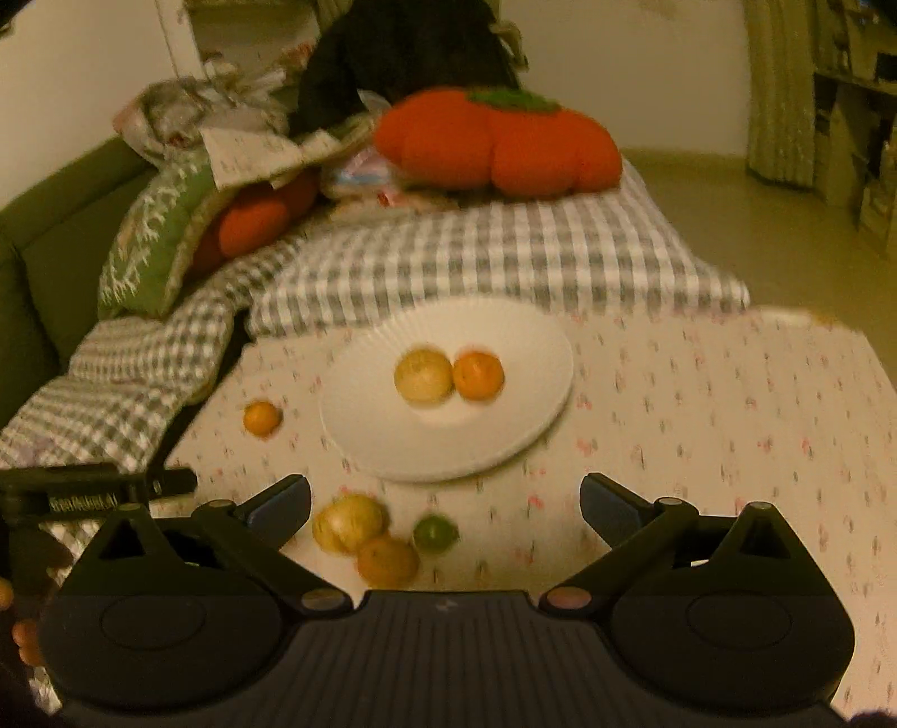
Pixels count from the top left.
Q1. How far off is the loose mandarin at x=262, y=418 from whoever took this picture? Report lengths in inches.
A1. It's 12.8 inches away.

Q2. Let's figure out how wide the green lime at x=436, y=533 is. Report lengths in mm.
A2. I'd say 26 millimetres.

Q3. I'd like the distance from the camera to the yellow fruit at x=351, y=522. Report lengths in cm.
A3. 22.2 centimetres from the camera.

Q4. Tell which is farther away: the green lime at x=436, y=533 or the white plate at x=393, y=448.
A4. The white plate sits farther back.

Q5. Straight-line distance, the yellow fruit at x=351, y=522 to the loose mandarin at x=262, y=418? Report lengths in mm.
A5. approx 152 millimetres

